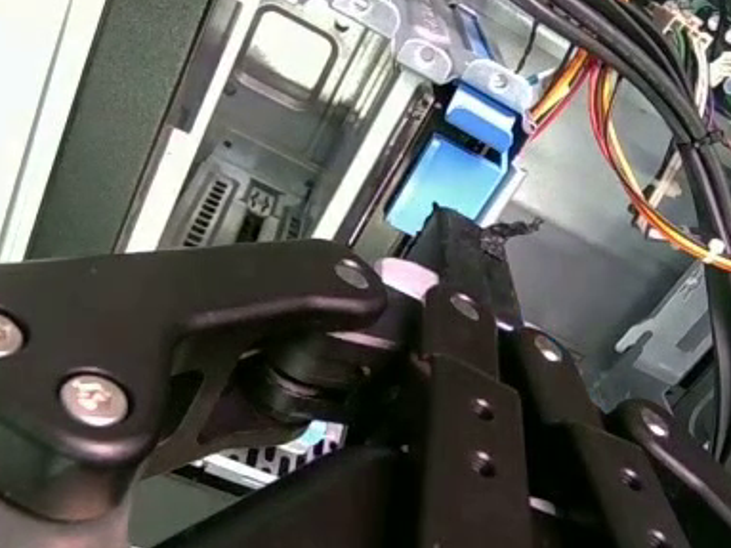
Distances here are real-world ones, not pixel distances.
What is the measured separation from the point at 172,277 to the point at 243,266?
0.038ft

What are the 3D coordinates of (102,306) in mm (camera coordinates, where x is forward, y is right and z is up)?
(85, -29, -4)

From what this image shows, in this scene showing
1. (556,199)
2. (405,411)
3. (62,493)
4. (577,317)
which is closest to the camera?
(62,493)

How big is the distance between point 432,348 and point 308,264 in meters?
0.02

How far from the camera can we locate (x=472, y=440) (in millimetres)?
86

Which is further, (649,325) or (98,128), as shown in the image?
(649,325)

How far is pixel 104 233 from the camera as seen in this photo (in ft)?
0.59

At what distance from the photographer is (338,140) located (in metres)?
0.35

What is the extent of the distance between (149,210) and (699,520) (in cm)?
13.7

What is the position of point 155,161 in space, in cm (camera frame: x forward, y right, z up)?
(17.5, -4.8, 2.5)

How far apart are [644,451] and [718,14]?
9.27 inches

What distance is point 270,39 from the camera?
12.86 inches

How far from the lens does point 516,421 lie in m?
0.09

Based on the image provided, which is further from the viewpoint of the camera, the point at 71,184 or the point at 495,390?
the point at 71,184

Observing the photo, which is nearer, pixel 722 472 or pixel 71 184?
pixel 722 472

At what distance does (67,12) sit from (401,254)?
0.21 m

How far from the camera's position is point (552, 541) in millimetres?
87

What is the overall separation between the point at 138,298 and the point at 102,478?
2.5 centimetres

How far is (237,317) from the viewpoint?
9.5 cm

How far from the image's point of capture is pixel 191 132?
17.4cm

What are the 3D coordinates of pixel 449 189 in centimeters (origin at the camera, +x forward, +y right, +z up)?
(19.0, 2.1, 2.1)

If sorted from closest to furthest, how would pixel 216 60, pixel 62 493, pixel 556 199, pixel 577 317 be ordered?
1. pixel 62 493
2. pixel 216 60
3. pixel 556 199
4. pixel 577 317

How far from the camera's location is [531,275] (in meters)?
0.38
